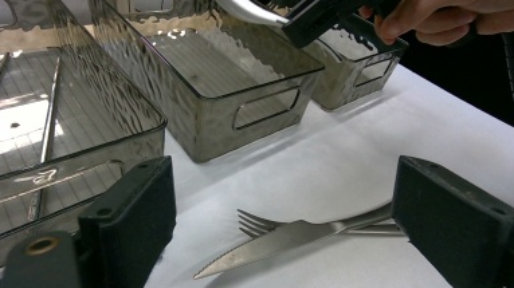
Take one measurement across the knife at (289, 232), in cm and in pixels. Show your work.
Actual size ≈ 1.9 cm
Edges: (287, 224), (294, 248)
Apparent size = √((294 - 287)² + (248 - 224)²) = 25 px
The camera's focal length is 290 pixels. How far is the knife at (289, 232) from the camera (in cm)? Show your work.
Distance = focal length × actual size / apparent size = 290 × 1.9 / 25 = 22.0 cm
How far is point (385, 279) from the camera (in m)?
0.233
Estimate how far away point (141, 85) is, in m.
0.308
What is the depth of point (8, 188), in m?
0.145
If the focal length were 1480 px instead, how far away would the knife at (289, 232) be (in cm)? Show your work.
Distance = focal length × actual size / apparent size = 1480 × 1.9 / 25 = 112.5 cm
